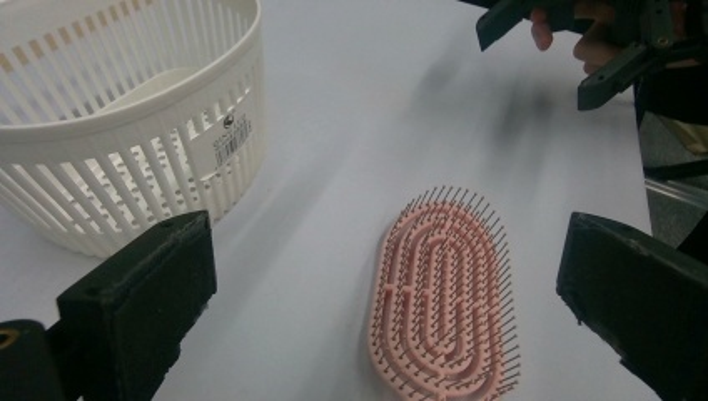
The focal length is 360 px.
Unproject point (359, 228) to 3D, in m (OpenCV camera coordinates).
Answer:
(0.004, 0.018, 0.237)

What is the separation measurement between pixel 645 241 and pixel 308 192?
202mm

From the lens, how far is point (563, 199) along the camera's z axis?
27.1cm

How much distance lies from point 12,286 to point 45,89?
10.7 cm

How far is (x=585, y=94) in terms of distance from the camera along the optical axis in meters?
0.219

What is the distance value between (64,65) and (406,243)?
21.8cm

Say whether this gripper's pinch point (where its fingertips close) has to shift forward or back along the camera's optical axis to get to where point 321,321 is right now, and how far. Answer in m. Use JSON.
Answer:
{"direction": "forward", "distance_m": 0.082}

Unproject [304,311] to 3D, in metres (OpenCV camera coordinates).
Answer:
(-0.027, 0.061, 0.198)

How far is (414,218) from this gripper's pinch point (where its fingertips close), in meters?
0.118

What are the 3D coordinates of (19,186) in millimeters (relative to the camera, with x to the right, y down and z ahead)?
(-134, -6, 143)

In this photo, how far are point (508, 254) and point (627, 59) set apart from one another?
0.135 m

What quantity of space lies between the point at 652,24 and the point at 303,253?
0.800 ft

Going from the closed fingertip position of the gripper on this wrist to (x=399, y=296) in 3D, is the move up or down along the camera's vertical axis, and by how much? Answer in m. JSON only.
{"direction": "down", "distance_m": 0.044}

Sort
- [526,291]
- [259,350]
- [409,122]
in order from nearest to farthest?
[259,350], [526,291], [409,122]

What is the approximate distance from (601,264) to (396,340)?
12.3cm

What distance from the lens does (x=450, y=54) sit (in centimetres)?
38.6

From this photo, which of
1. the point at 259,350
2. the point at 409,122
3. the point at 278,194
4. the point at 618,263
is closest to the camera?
the point at 618,263

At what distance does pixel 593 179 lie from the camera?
0.288 m

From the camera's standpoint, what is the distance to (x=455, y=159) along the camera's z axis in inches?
11.32

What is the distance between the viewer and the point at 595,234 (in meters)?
0.077

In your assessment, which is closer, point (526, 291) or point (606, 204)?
point (526, 291)

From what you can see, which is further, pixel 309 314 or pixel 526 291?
pixel 526 291

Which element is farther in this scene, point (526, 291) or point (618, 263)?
point (526, 291)

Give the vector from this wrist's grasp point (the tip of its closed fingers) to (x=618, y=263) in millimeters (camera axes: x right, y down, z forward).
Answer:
(43, 5, -42)

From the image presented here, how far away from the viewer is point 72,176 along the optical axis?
0.173m

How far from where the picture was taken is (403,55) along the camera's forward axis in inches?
14.77

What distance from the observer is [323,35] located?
1.259 ft
